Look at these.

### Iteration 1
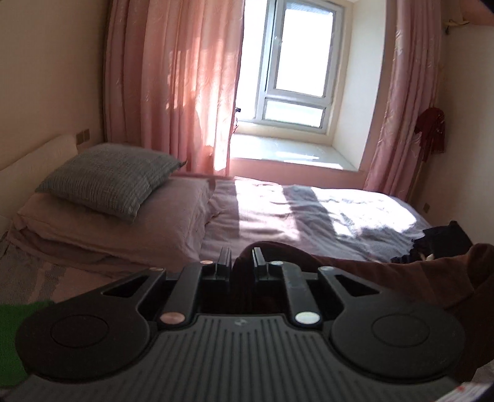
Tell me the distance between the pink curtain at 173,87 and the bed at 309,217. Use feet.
3.9 feet.
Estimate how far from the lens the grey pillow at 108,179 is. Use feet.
1.8 feet.

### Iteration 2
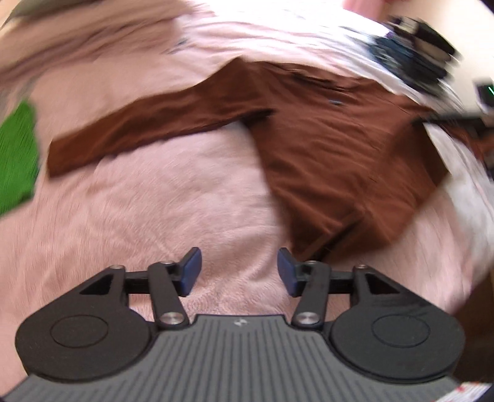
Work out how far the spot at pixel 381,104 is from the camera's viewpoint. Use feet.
1.4 feet.

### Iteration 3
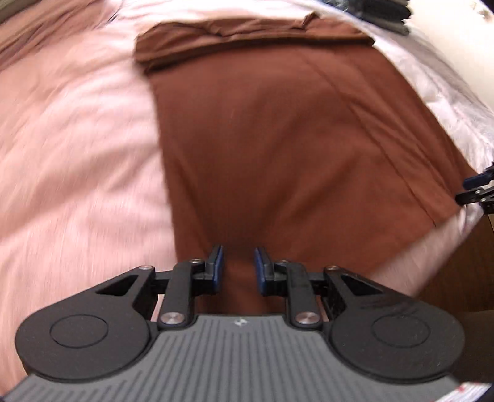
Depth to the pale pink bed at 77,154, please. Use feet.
0.6 feet.
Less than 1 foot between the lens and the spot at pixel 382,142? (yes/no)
Yes.
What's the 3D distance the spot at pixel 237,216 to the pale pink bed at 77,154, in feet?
0.5 feet.
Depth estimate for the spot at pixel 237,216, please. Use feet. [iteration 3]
0.5 feet.
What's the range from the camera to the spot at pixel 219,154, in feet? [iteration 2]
1.0 feet.
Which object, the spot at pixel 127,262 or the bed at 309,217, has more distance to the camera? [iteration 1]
The bed at 309,217.
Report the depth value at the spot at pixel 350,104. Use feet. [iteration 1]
6.8 feet.
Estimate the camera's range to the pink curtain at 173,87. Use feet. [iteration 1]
4.5 feet.
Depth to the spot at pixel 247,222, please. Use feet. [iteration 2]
0.8 feet.
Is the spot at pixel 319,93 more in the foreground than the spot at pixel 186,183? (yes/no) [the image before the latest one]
No.
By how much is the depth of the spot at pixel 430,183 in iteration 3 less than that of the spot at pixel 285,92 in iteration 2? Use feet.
0.6 feet.
